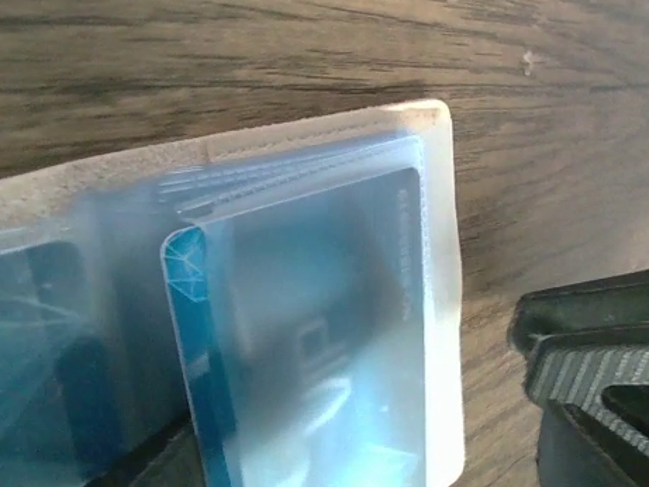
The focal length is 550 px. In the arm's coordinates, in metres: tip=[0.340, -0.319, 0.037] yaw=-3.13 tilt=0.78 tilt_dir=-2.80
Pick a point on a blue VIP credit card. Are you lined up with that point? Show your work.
Blue VIP credit card: pixel (296, 294)
Where the gripper would land if it went straight down: (327, 406)
Gap right in the picture ≈ -0.006 m
Gap up in the picture ≈ 0.024 m
Picture right, in the arm's axes = (cos(yaw), sin(yaw)) = (cos(-3.13), sin(-3.13)) = (-1.000, -0.012)
Picture up, in the arm's axes = (-sin(yaw), cos(yaw)) = (0.012, -1.000)
Move = gap right × picture right + gap up × picture up = -0.006 × (-1.000, -0.012) + 0.024 × (0.012, -1.000) = (0.006, -0.024) m
Goal = tip + move = (0.340, -0.319) + (0.006, -0.024) = (0.346, -0.343) m
Distance to move = √(0.006² + (-0.024)²) = 0.025 m
Lined up (within 0.02 m)? 0.025 ≥ 0.02, so no
